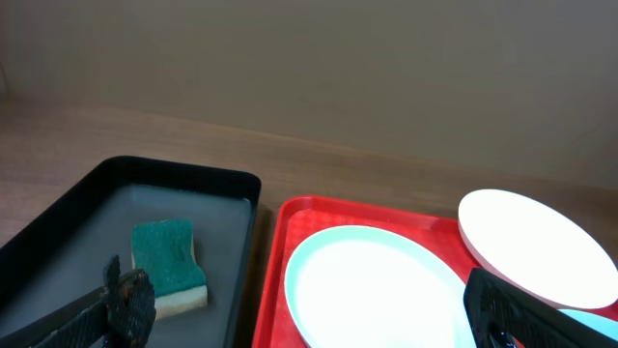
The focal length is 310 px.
If this image were spun half a turn, would the gripper appear left of the sponge?
yes
If the image were mistakenly rotated a full 360 degrees, which side of centre would the black tray at pixel (136, 189) land on, left or right?
left
In a right-to-left scan of the image, is the black tray at pixel (136, 189) met after or before the midpoint?
after
Should an alarm that triggers when the sponge is left of the gripper in the camera view stay silent?
no
